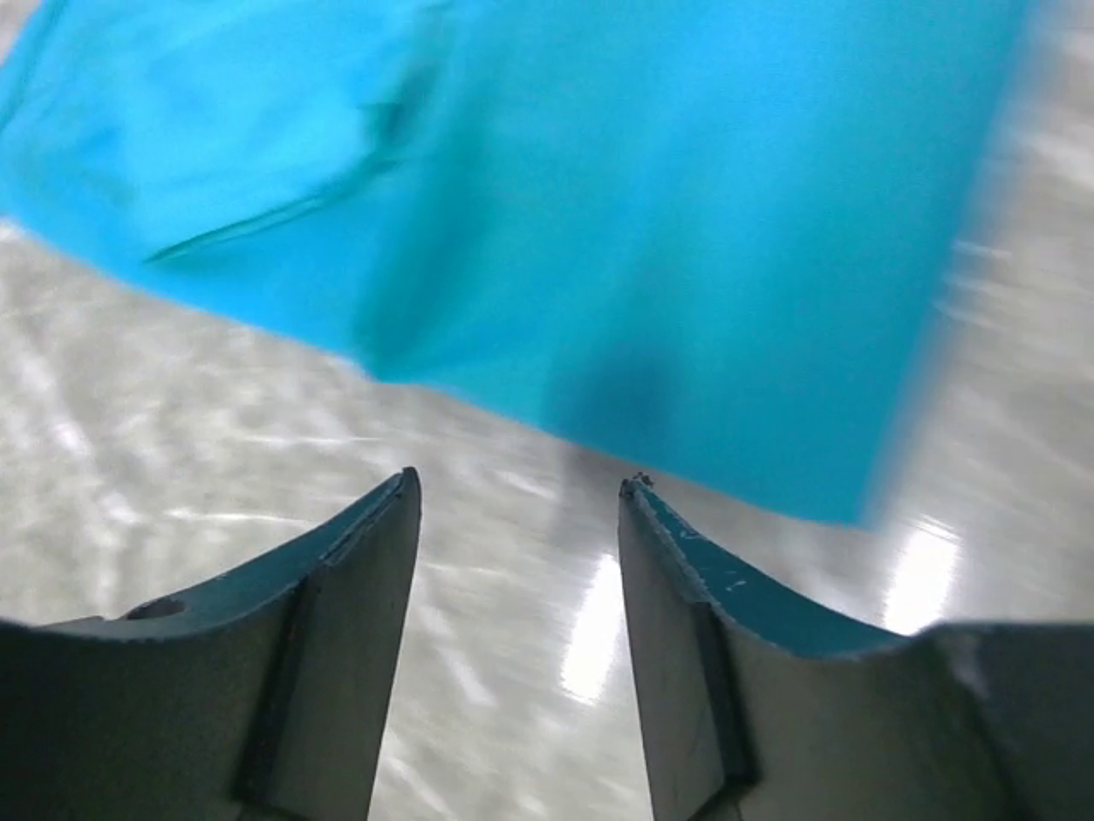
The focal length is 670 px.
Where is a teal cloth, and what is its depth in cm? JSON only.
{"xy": [652, 230], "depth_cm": 23.1}
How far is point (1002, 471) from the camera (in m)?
0.206
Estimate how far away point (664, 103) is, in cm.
22.7
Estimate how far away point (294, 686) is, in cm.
7.9
